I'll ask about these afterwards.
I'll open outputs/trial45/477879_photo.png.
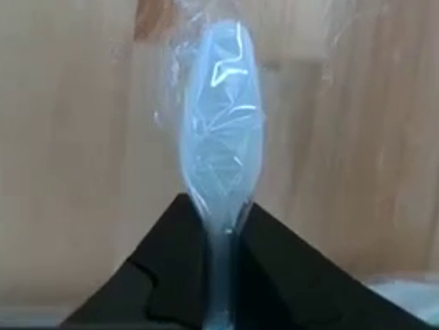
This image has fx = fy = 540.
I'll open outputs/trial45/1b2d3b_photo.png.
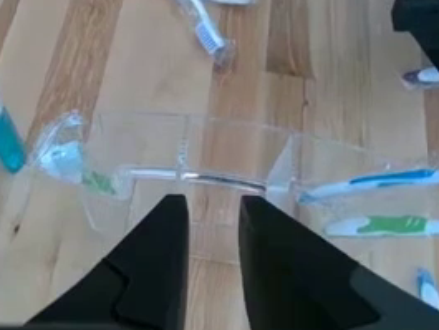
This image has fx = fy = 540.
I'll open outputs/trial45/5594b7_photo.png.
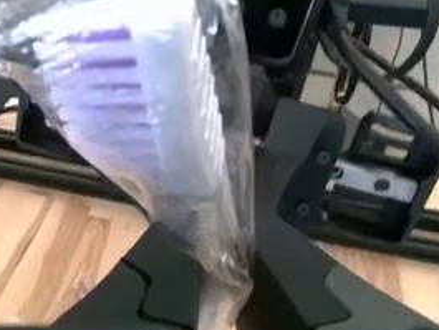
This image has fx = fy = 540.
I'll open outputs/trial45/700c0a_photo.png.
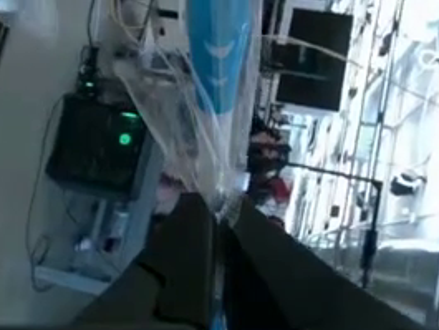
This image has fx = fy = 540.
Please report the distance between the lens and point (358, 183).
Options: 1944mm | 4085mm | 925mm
4085mm
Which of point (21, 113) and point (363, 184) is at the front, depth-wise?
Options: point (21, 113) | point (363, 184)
point (21, 113)
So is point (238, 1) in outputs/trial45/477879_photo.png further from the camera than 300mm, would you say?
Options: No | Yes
No
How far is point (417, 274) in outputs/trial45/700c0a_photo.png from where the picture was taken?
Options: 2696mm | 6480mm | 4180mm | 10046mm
4180mm
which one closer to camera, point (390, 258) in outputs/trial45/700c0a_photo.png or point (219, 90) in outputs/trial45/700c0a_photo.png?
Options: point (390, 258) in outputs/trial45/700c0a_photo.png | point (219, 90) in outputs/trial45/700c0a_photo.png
point (219, 90) in outputs/trial45/700c0a_photo.png
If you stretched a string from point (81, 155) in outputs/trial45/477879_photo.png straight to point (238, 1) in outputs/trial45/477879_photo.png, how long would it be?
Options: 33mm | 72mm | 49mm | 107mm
49mm
